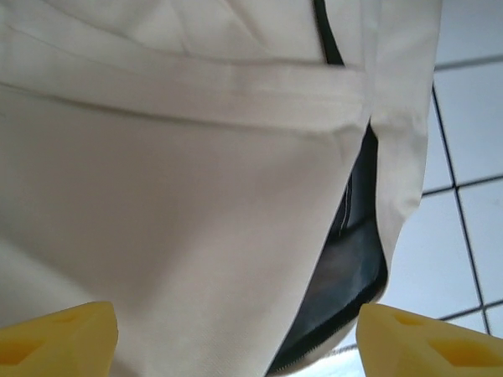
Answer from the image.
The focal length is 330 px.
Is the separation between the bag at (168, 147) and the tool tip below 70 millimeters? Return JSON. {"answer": false}
